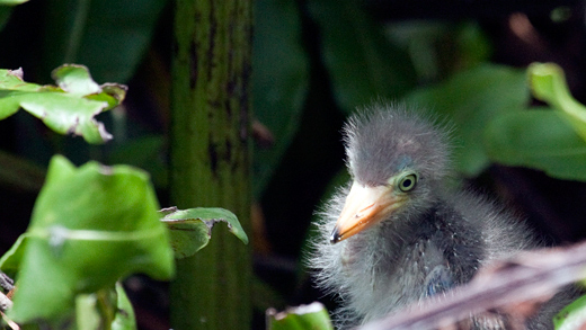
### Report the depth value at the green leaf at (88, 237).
0.272 m

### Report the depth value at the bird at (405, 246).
0.398 m

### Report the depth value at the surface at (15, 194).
0.452 m

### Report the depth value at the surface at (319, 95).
0.527 m

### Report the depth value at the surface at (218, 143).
0.390 m

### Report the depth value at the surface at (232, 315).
0.407 m

